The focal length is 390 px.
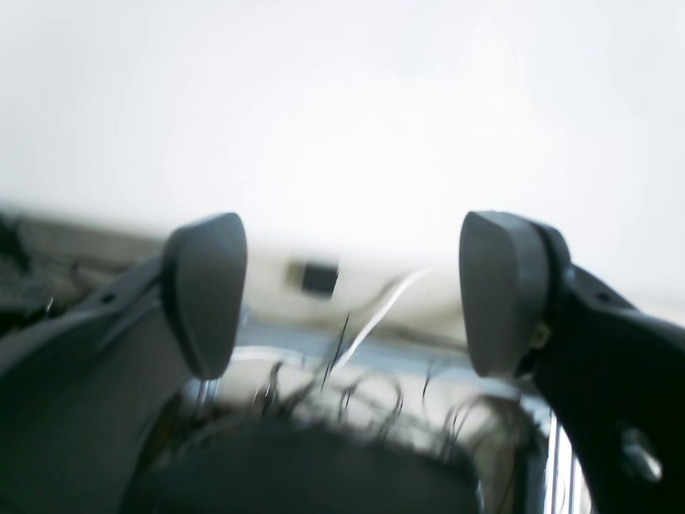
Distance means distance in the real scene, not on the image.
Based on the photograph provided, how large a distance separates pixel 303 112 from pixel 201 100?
6.9 cm

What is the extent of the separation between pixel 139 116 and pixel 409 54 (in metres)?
0.174

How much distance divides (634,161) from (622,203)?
0.023 metres

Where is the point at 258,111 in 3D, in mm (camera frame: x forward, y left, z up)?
(236, 50, 87)

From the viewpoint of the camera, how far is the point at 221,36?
0.832ft

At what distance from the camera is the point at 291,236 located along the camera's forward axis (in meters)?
0.216

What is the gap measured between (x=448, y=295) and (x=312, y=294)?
0.072 m

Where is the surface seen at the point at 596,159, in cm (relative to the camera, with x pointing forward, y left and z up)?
(18.9, -12.8, 4.9)

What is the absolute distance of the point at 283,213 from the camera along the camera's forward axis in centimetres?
22.0

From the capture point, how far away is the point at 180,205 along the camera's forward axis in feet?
0.774

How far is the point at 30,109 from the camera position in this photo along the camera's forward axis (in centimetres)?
27.9

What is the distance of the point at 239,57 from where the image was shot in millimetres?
247

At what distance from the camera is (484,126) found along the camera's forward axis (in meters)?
0.203

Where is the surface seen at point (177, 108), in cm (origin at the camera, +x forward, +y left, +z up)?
(25.0, 10.4, 9.3)

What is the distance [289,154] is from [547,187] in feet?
0.462

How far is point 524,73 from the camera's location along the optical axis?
20.3cm

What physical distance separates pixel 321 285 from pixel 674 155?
189 mm

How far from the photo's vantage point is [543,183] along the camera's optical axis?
192 millimetres

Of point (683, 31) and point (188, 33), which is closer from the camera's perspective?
point (683, 31)

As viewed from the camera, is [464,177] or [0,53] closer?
[464,177]
